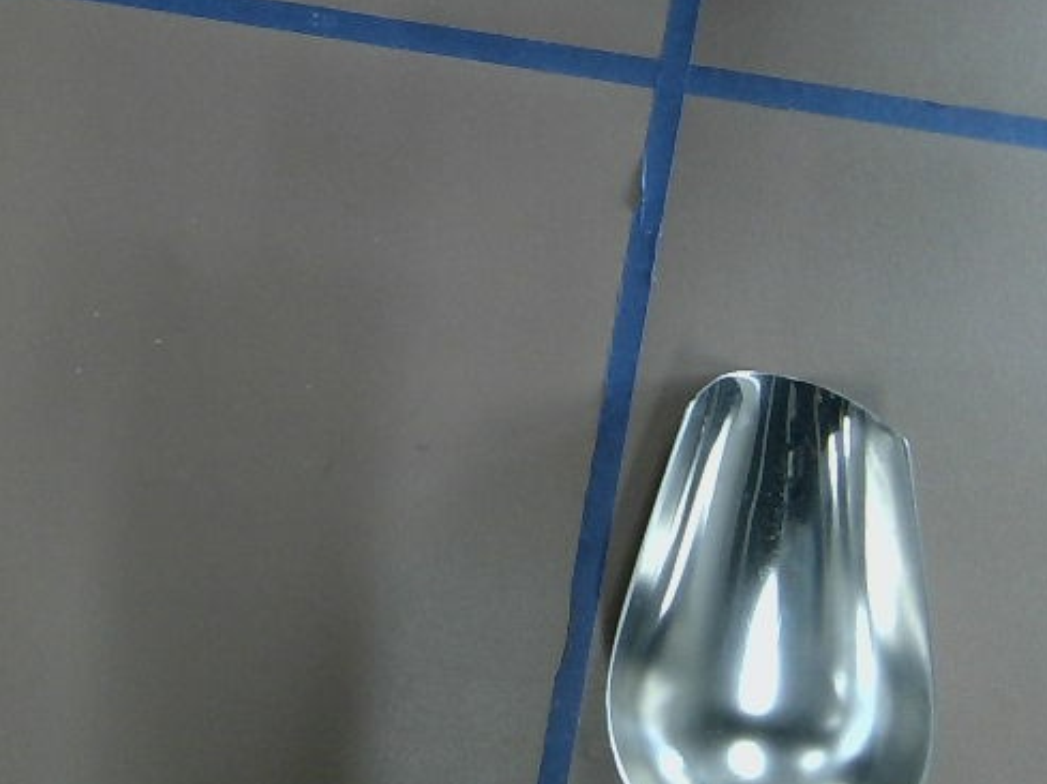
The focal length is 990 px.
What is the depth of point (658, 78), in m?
0.331
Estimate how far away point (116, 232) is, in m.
0.339
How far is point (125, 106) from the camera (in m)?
0.339
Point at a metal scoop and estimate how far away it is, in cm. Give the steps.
Position in the image: (774, 660)
Opposite edges: (630, 585), (921, 585)
Span in pixels = 921 - 630 = 291 px
Real span: about 9.1 cm
Depth = focal length * real span / span in pixels = 990 * 9.1 / 291 = 31.0 cm
